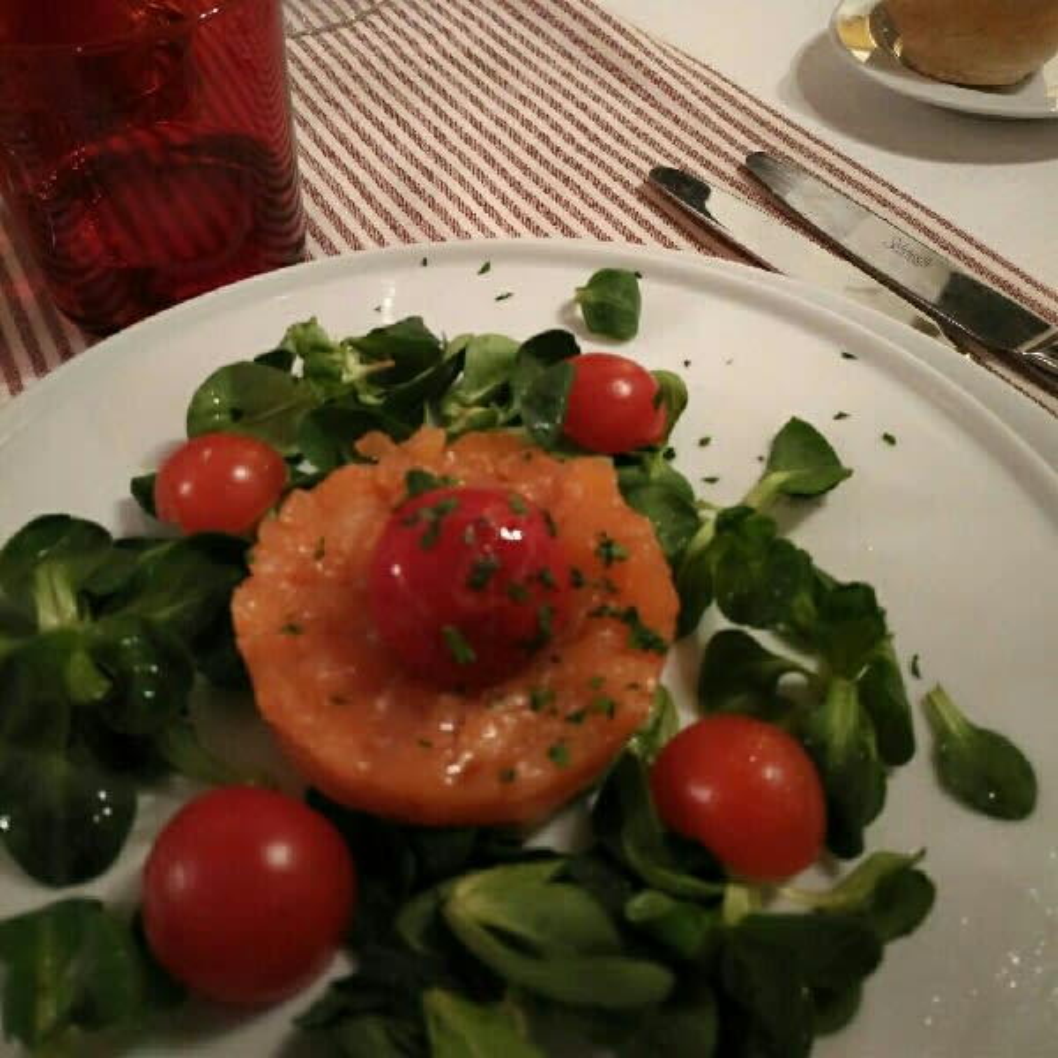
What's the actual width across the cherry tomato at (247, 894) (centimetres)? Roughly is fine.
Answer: 3cm
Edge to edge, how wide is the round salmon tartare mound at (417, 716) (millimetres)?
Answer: 73mm
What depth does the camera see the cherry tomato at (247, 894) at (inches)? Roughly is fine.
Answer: 11in
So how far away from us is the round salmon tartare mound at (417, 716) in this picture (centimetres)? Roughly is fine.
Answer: 29cm
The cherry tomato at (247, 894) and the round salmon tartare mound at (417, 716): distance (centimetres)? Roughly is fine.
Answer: 4cm
